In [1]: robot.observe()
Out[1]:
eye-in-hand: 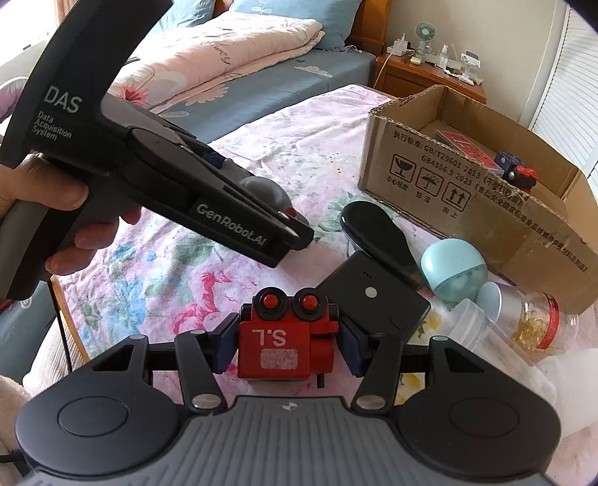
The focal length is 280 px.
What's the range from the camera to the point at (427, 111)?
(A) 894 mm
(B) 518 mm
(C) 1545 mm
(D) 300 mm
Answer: (D) 300 mm
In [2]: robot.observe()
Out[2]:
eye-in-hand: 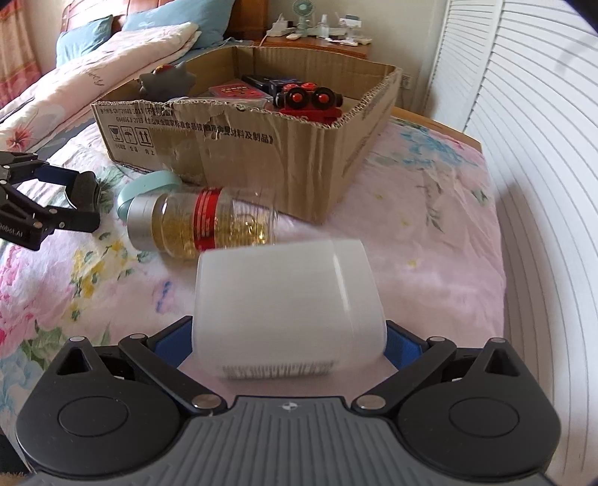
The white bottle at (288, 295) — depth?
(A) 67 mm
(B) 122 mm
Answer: (B) 122 mm
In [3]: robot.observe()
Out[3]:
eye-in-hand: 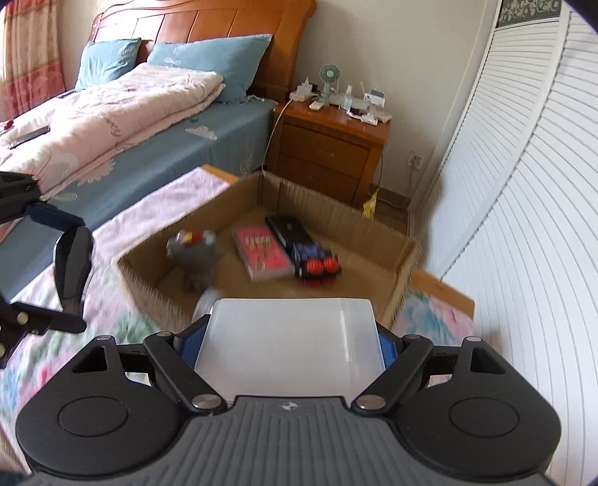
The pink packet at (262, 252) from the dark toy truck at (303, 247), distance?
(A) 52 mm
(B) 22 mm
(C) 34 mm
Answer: (A) 52 mm
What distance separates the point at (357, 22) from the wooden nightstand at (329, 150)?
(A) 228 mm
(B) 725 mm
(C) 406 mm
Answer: (B) 725 mm
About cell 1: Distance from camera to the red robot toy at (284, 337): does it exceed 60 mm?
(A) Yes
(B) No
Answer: (A) Yes
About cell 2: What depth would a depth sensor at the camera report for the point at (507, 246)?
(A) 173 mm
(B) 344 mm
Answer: (B) 344 mm
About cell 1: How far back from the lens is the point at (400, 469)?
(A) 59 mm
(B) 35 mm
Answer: (B) 35 mm
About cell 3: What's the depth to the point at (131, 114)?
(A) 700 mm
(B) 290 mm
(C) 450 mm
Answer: (A) 700 mm
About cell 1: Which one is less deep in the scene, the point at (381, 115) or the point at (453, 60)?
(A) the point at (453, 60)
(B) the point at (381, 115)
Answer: (B) the point at (381, 115)
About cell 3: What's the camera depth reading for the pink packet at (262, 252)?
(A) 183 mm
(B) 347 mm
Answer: (B) 347 mm
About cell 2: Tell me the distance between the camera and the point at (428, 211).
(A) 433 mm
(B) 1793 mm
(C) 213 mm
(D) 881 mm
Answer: (C) 213 mm
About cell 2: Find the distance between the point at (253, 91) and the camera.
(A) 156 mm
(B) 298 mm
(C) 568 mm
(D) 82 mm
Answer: (B) 298 mm
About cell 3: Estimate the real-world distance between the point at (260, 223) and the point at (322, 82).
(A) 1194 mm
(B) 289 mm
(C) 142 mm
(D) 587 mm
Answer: (A) 1194 mm
